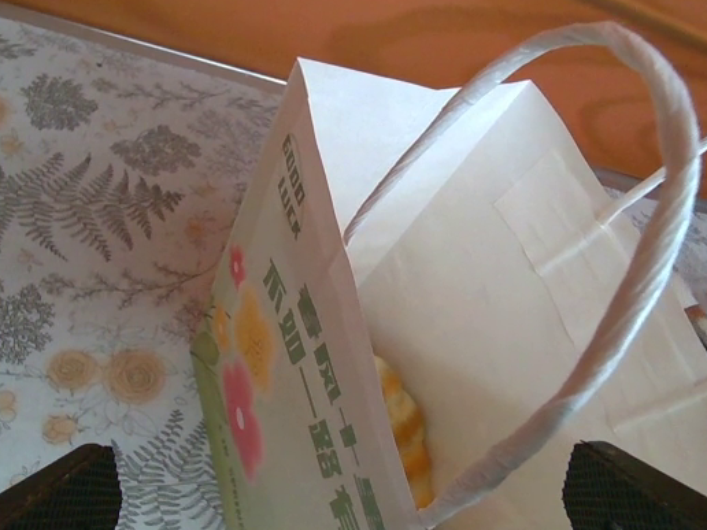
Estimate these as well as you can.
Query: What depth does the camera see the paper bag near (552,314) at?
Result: 24.6 centimetres
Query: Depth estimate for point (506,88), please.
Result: 22.9 centimetres
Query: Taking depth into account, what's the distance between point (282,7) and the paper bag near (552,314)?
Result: 42.9 centimetres
